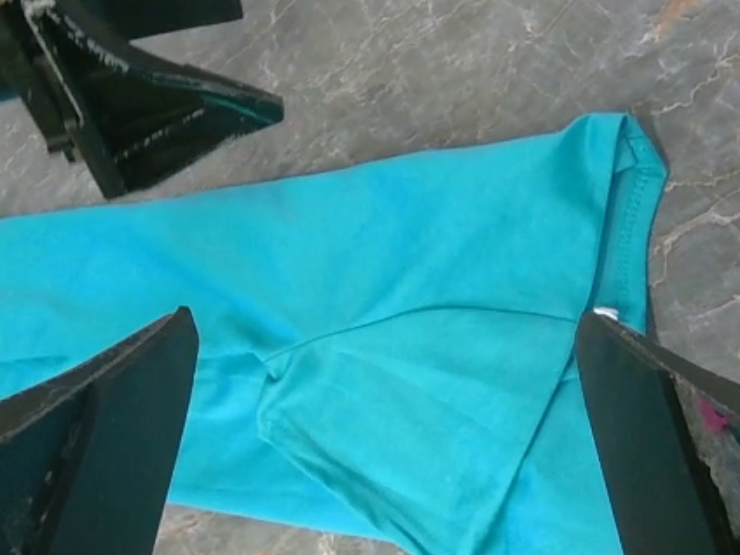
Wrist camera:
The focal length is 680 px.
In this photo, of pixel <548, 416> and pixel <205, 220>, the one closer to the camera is pixel <548, 416>.
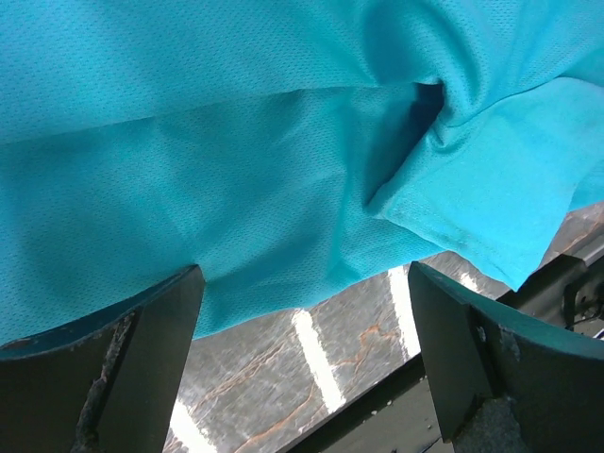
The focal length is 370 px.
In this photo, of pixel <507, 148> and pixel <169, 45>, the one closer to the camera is pixel <169, 45>.
